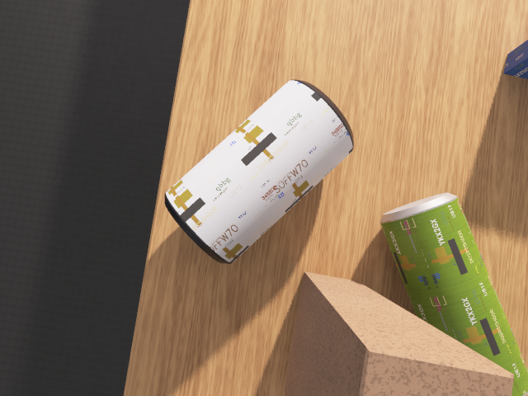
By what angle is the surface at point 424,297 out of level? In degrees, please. 58
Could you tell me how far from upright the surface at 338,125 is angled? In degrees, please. 62
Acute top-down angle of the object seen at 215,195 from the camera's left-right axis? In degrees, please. 43
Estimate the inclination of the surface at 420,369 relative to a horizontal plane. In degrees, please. 0
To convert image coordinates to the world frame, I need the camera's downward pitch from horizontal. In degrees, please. 85
